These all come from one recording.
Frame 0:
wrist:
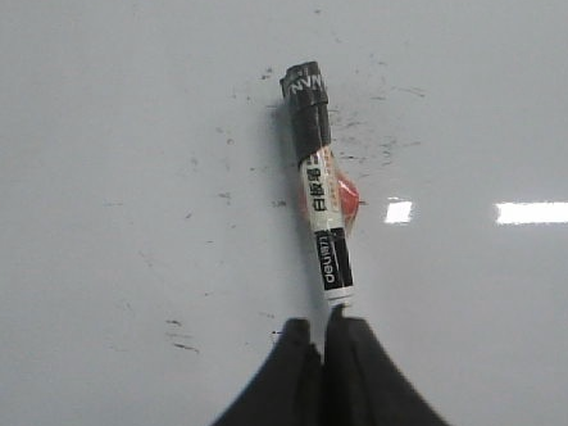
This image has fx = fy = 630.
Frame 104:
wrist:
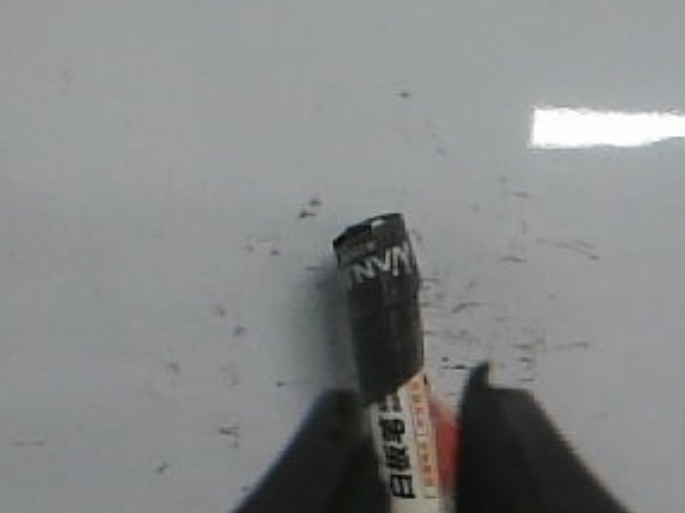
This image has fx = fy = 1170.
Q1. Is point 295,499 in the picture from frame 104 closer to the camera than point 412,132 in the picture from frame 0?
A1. yes

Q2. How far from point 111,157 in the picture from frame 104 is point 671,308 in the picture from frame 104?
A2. 16.2 cm

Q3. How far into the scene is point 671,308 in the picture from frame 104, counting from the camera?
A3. 32.1 cm

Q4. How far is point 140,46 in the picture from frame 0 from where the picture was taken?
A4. 33.5 cm

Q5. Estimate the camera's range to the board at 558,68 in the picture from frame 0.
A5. 31.2 cm

